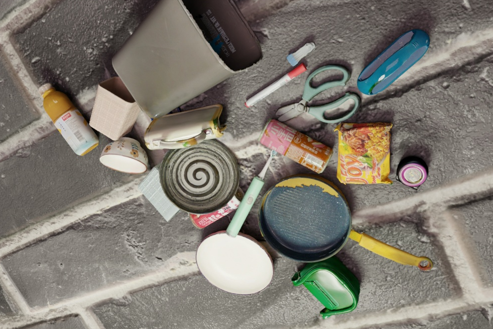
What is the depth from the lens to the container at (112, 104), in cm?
104.8
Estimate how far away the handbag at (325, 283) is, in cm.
102.8
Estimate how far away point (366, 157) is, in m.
0.887
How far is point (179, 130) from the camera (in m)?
0.920
